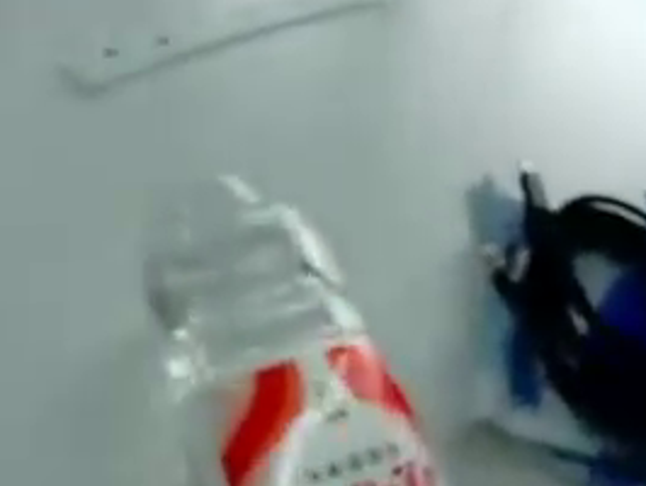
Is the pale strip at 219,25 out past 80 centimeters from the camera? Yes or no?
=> no
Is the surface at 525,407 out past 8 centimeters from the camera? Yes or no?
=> yes
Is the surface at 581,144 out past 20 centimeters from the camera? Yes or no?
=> yes
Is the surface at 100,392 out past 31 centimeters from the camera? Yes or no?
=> no
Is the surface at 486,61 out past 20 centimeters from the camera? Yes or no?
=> yes
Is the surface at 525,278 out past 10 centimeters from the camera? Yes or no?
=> yes
